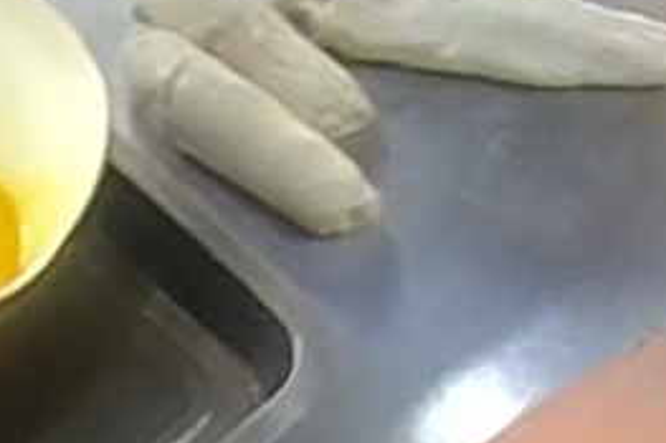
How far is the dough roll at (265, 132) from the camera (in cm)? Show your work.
Edges: (120, 49), (372, 224)
Physical span ≈ 12.9 cm
Apparent span = √((372 - 120)² + (224 - 49)²) = 307 px
Focal length ≈ 1490 px
Distance from the camera = focal length · physical span / apparent span = 1490 · 12.9 / 307 = 62.6 cm
